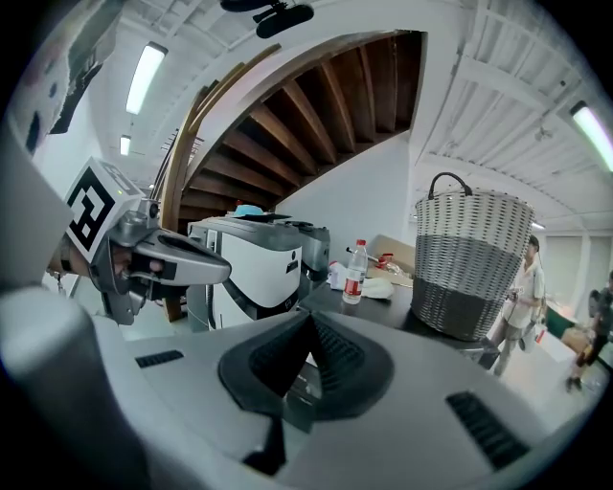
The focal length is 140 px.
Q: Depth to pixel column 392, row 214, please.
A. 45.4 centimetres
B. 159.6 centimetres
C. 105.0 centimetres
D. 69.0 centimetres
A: B
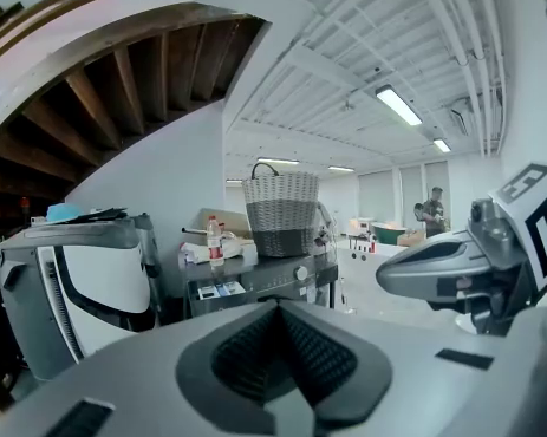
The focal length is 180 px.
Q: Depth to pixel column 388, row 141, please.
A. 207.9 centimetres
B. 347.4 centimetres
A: B
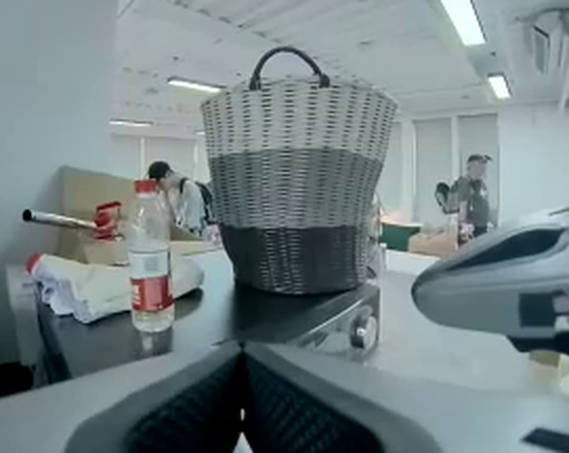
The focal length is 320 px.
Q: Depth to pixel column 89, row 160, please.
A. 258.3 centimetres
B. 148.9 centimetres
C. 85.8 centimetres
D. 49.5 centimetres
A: B
